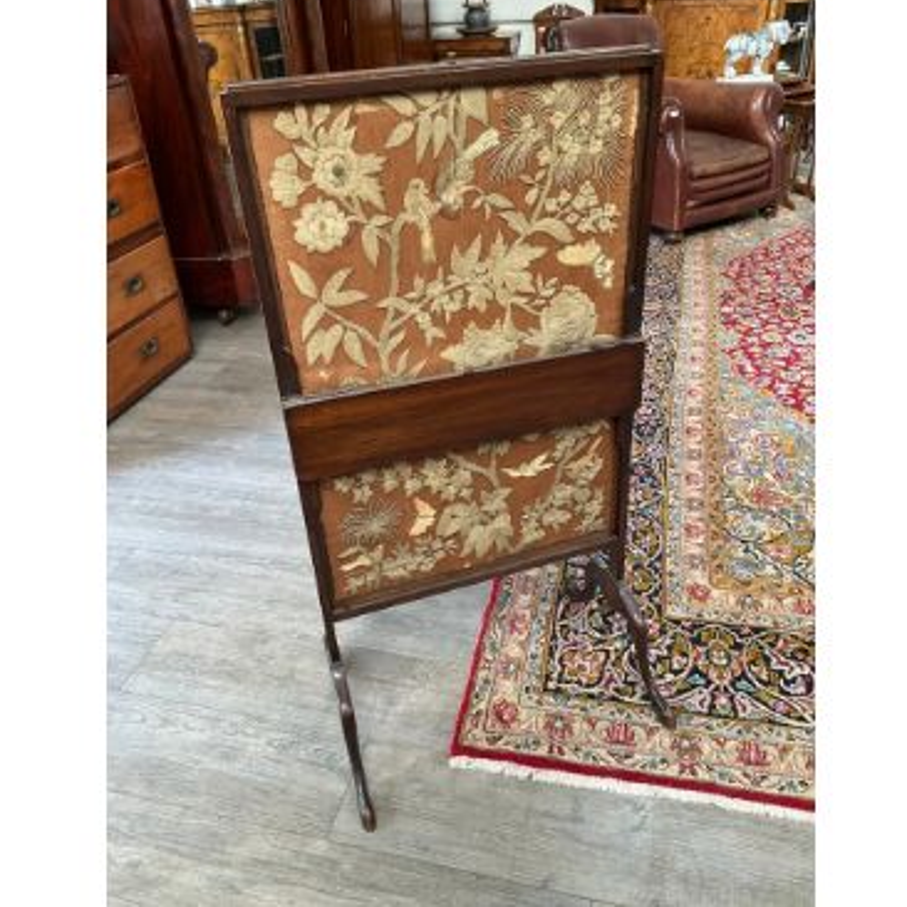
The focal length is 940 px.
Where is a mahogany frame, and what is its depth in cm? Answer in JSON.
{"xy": [462, 397], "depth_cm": 122.5}
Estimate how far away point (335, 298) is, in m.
1.120
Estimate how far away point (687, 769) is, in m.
1.516
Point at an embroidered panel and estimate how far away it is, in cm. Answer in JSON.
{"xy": [447, 224], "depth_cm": 111.6}
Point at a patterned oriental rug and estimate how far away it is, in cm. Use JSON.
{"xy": [690, 558], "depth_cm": 194.3}
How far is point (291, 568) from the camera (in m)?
1.999
